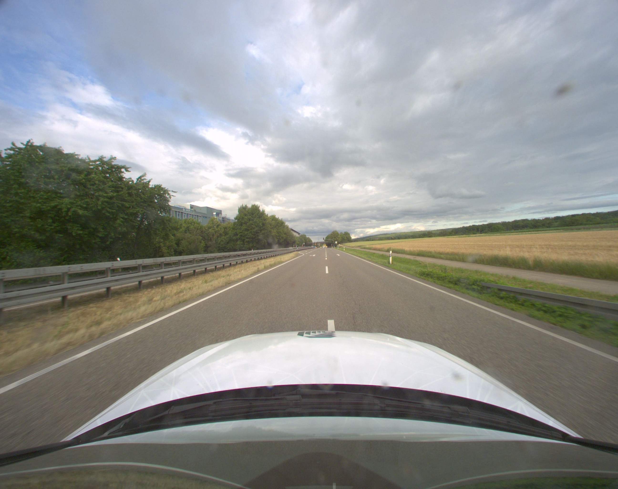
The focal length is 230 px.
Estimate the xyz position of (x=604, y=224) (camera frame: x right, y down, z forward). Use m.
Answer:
(66.70, -4.12, 53.06)

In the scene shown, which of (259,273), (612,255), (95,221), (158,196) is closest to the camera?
(259,273)

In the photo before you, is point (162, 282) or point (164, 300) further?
point (162, 282)

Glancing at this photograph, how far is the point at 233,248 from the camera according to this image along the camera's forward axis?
63.0 metres

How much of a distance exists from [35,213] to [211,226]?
4615 centimetres

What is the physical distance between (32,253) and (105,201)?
209 inches

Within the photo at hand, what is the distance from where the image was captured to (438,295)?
6.60 meters

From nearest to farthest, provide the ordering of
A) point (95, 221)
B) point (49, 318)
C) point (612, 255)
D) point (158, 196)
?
point (49, 318), point (612, 255), point (95, 221), point (158, 196)

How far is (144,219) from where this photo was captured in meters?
24.3

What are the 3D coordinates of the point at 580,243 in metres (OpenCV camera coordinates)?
(25.32, 0.04, 21.88)

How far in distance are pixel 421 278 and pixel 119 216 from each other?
75.7 ft

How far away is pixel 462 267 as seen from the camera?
57.2 ft

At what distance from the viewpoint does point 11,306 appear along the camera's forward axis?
5.22 m

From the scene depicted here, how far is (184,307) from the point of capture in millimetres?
5759

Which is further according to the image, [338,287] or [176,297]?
[338,287]

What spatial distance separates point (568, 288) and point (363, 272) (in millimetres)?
8394

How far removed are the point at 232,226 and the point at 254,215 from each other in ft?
55.1

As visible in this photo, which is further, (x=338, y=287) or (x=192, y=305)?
(x=338, y=287)

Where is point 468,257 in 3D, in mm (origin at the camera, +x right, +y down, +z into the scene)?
(14777, 1304, 21981)

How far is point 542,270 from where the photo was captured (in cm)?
1436

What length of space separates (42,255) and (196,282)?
47.2 ft

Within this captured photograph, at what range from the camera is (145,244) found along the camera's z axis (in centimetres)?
2610

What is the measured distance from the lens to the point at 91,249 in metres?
19.8
